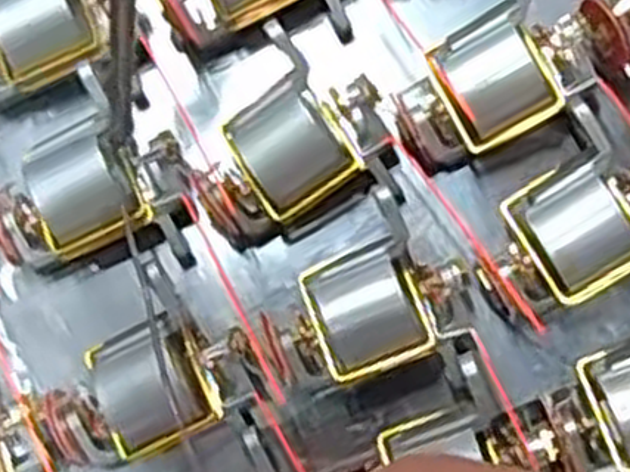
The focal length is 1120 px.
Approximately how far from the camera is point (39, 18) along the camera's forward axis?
7.11 inches

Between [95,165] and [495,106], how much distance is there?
0.207ft

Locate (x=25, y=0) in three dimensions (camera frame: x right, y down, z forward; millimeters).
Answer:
(-46, -38, 181)

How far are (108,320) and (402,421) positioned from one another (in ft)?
0.165

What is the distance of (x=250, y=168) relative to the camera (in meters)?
0.176

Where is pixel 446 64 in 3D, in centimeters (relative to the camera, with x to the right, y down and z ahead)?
(2.1, -2.7, 17.6)

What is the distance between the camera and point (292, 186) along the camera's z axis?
0.175 meters

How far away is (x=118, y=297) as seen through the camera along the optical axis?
18.2cm

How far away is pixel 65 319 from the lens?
0.185 meters

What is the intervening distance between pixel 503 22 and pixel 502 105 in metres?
0.013

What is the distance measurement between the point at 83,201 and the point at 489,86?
6.6 cm

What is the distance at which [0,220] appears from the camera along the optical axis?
0.181 metres

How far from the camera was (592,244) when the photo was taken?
170 mm

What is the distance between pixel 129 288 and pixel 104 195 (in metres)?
0.017

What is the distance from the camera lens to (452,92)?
17.5 cm

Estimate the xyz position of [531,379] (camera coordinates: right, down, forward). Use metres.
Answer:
(0.036, 0.024, 0.183)

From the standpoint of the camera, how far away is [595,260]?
17.0 cm

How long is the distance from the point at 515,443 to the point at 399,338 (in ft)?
0.078
